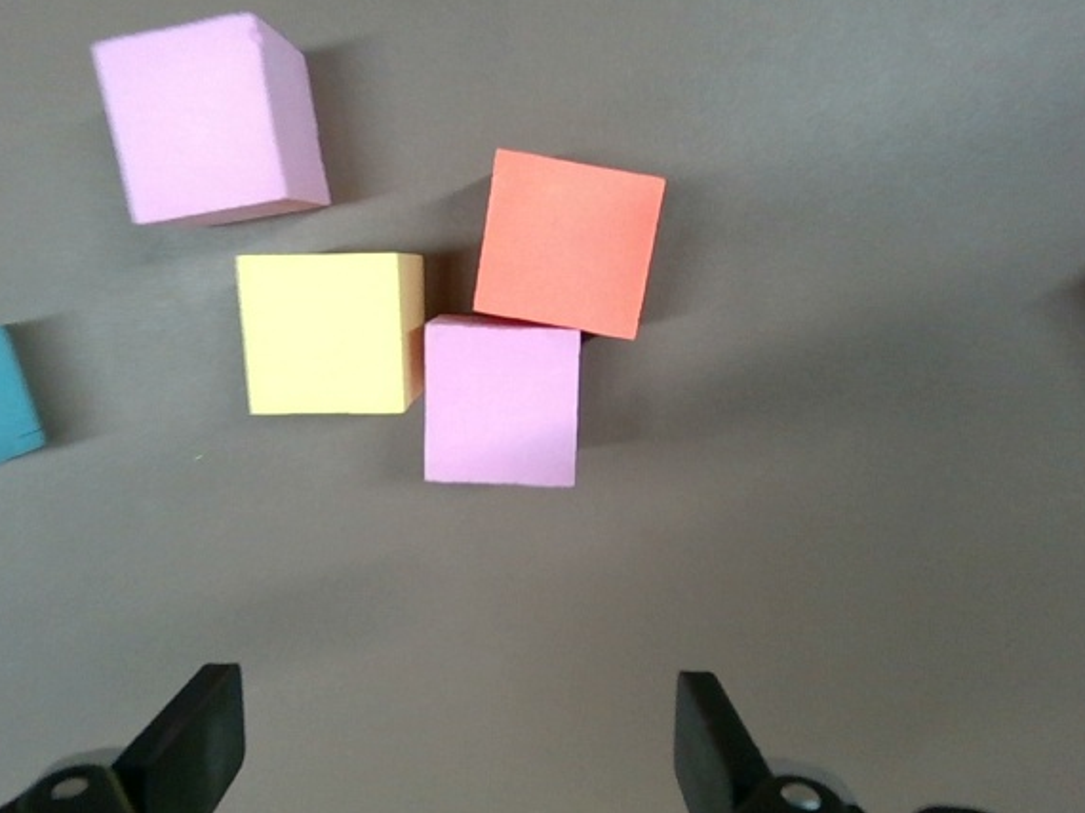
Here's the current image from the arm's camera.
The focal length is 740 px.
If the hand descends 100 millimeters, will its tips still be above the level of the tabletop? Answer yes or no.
Yes
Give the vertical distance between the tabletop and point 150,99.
Its height is 59 millimeters.
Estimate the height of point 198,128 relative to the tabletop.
Its height is 60 millimeters.
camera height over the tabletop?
The camera is at 342 millimeters.
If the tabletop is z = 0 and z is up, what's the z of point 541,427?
It's 59 millimeters up.
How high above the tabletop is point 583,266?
Its height is 59 millimeters.
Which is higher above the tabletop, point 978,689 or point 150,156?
Point 150,156 is higher.
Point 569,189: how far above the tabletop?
Its height is 59 millimeters.
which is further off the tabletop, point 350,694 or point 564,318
It's point 564,318.
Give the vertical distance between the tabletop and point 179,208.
It's 59 millimeters up.
